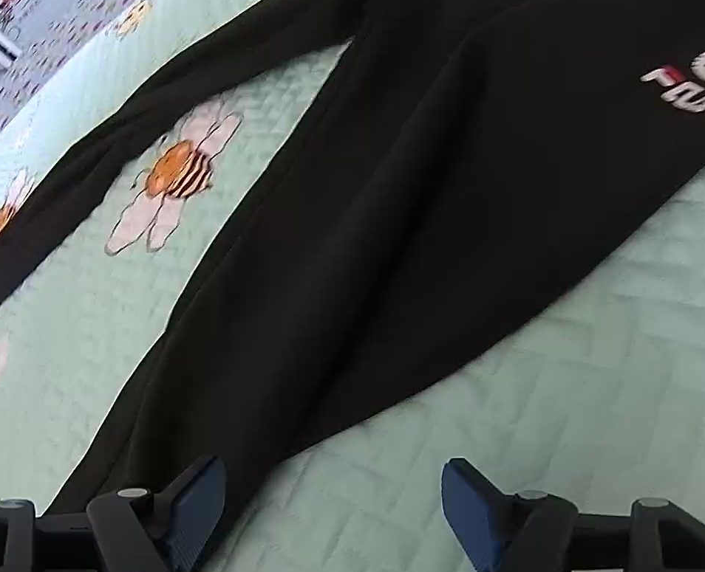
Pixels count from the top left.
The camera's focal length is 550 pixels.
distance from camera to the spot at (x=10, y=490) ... 32 cm
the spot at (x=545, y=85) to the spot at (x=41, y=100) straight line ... 87 cm
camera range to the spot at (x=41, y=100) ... 80 cm
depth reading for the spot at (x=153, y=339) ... 31 cm
